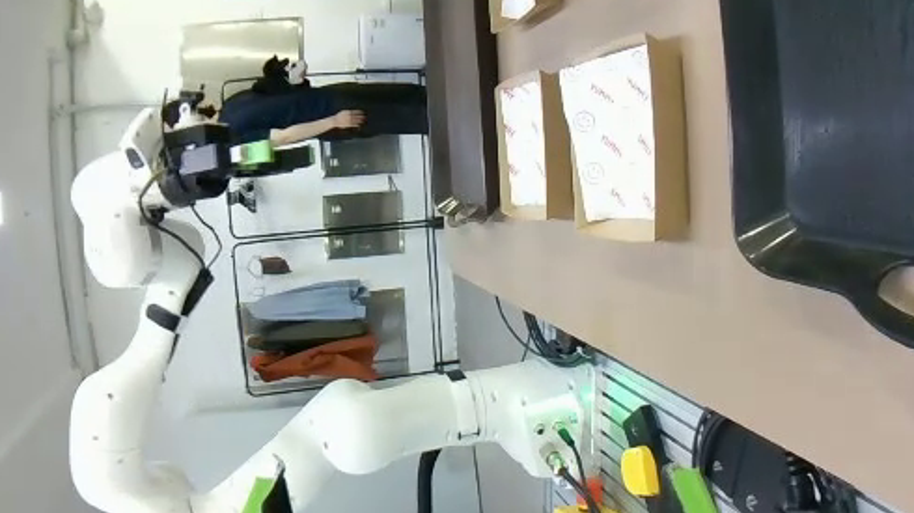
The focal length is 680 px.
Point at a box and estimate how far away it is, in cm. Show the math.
Location: (541, 170)
Edges: (531, 73), (537, 219)
Span in the image = sqrt((537 - 531)^2 + (219 - 73)^2) = 146 px
True span ≈ 14.8 cm
Distance from the camera = focal length * true span / span in the image = 680 * 14.8 / 146 = 68.9 cm
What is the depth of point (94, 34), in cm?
369.7
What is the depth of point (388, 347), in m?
4.626
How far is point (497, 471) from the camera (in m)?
4.253
